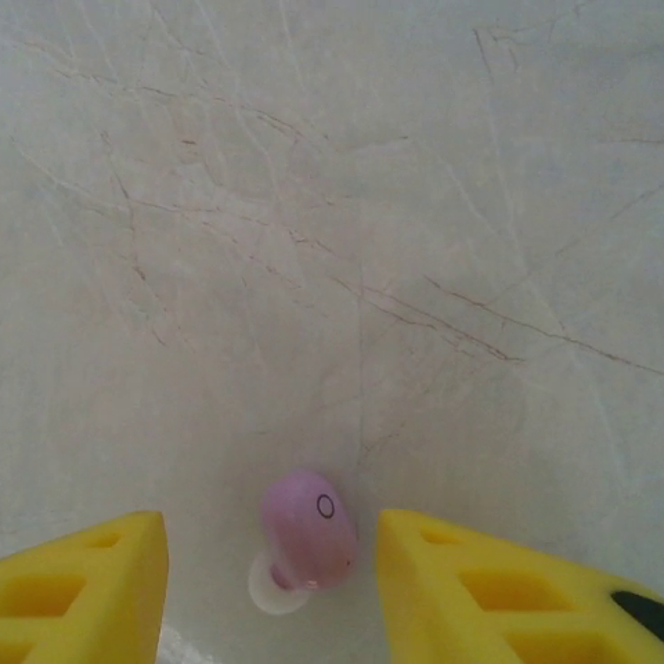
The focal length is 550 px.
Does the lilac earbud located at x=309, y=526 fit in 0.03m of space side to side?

yes

